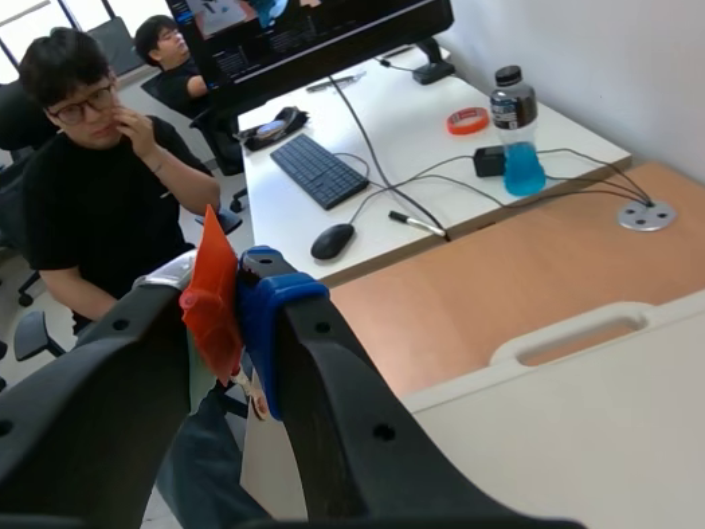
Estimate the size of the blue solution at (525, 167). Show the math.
True span ≈ 9.1 cm
Edge pixels: (525, 142), (525, 195)
Span in pixels = 195 − 142 = 53 px
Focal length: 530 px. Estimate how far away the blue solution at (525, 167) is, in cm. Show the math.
Depth = focal length × true span / span in pixels = 530 × 9.1 / 53 = 91.0 cm
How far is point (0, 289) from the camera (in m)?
3.299
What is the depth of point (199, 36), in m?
1.213
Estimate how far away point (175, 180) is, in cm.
126.2
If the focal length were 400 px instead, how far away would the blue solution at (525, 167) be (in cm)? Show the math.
Depth = focal length × true span / span in pixels = 400 × 9.1 / 53 = 68.7 cm
